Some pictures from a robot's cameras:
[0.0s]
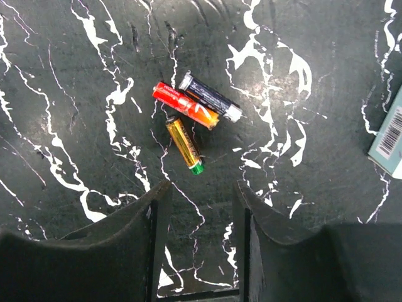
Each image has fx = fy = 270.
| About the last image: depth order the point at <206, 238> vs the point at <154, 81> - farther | the point at <206, 238> |
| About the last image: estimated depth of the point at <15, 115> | 7 in |
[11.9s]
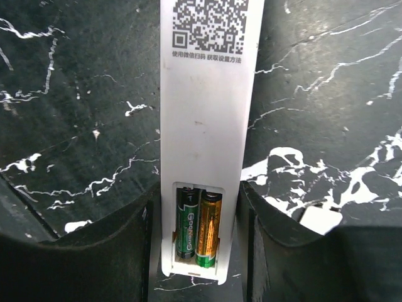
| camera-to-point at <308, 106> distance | 6 in |
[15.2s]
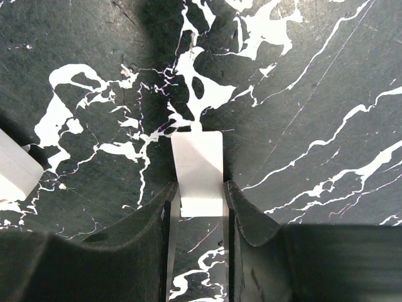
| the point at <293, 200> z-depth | 6 in |
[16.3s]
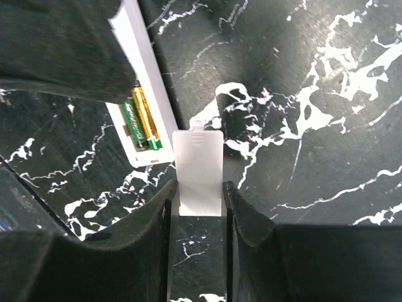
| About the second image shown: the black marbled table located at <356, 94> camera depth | 6 in |
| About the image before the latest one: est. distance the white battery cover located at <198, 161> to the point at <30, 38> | 3 in |
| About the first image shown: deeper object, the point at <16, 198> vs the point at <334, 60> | the point at <16, 198> |
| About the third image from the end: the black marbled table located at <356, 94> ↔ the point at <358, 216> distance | 3 in |
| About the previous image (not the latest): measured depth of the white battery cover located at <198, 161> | 5 in |
